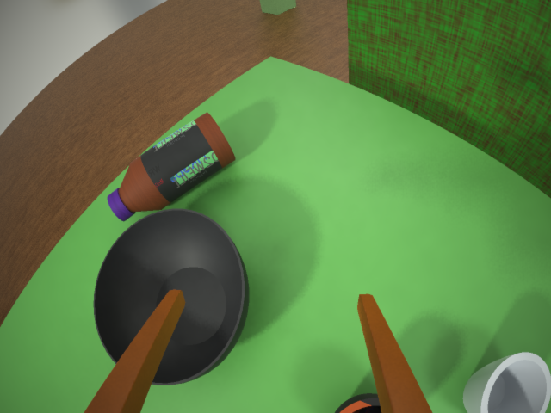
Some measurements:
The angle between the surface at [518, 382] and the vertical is 13°.
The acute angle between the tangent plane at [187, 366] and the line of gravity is 41°.
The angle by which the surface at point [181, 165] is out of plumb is 34°.
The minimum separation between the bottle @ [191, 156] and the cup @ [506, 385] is 0.26 m.
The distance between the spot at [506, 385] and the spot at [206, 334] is 0.23 m.
